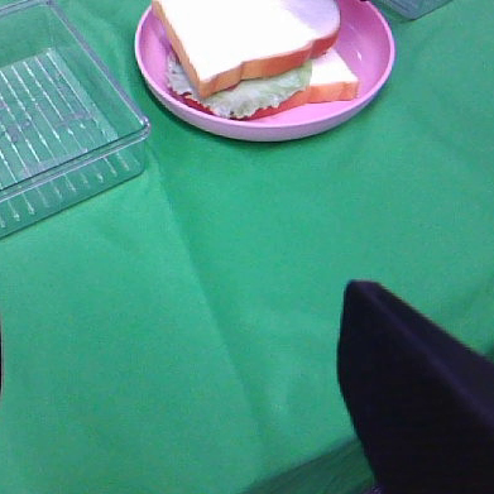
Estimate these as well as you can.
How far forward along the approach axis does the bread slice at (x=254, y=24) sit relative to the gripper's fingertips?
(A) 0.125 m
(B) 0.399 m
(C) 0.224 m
B
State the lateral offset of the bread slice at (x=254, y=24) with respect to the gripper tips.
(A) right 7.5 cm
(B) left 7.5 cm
A
